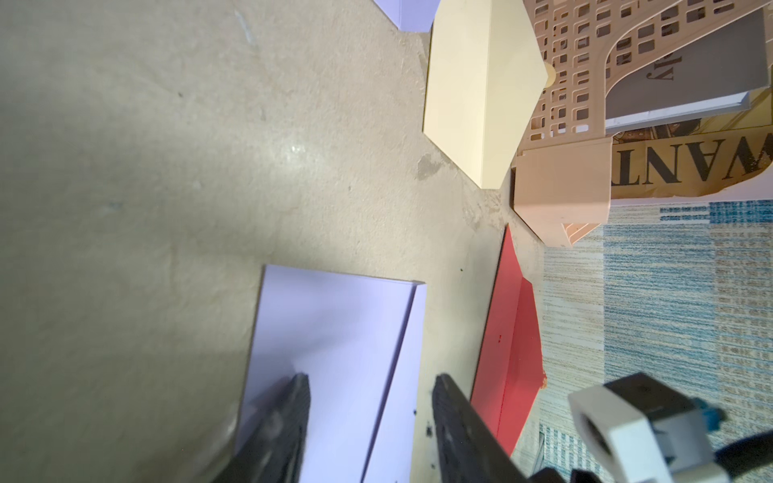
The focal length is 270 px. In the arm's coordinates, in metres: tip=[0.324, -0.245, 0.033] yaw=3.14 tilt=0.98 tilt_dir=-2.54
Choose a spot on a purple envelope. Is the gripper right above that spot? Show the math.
Purple envelope: pixel (412, 19)
Where the gripper would land: (329, 367)
Gap right in the picture ≈ 0.052 m
Gap up in the picture ≈ 0.162 m
Picture right, in the arm's axes = (cos(yaw), sin(yaw)) = (cos(3.14), sin(3.14)) = (-1.000, 0.002)
Picture up, in the arm's axes = (-sin(yaw), cos(yaw)) = (-0.002, -1.000)
Move = gap right * picture right + gap up * picture up = 0.052 * (-1.000, 0.002) + 0.162 * (-0.002, -1.000) = (-0.052, -0.162) m
New position = tip + move = (0.324, -0.245) + (-0.052, -0.162) = (0.272, -0.407) m
Length of the move = sqrt((-0.052)^2 + (-0.162)^2) = 0.170 m
Lined up (within 0.02 m)? 0.170 >= 0.02, so no
